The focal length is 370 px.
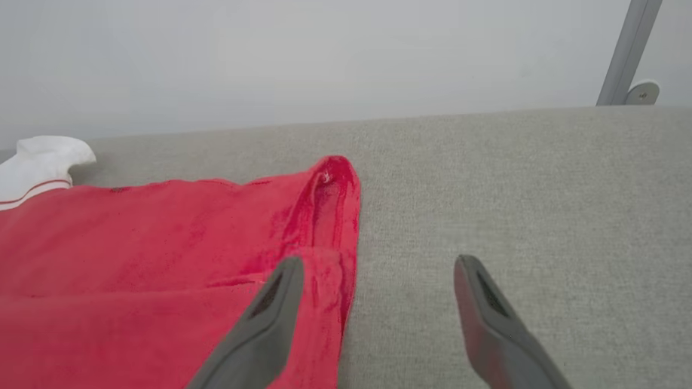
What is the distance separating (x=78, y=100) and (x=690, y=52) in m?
0.87

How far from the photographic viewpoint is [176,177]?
358 millimetres

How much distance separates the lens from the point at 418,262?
9.43 inches

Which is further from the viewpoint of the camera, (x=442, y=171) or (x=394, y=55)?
(x=394, y=55)

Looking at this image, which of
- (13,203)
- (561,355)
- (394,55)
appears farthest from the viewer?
(394,55)

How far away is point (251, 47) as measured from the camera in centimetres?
49.0

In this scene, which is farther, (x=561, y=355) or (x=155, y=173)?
(x=155, y=173)

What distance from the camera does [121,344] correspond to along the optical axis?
0.693 ft

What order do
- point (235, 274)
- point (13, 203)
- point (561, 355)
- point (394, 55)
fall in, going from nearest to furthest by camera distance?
point (561, 355) → point (235, 274) → point (13, 203) → point (394, 55)

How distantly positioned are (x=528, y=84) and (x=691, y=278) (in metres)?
0.34

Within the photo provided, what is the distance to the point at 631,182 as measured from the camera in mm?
262

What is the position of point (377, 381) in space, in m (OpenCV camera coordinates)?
(0.017, 0.100, 0.195)

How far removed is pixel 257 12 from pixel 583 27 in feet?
1.29

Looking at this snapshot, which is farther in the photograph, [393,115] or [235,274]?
[393,115]

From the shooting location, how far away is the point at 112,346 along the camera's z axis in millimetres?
212

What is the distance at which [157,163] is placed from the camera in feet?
1.27

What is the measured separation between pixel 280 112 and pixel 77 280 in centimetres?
35.2

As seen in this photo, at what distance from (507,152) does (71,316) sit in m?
0.33

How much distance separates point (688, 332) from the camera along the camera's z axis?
0.18 meters

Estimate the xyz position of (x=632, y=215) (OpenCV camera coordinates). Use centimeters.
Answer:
(19.7, 1.4, 24.0)

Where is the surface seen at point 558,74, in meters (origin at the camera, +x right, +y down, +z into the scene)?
(0.277, -0.158, 0.468)

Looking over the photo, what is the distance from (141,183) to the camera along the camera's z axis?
14.29 inches

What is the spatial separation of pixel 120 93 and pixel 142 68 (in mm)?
64
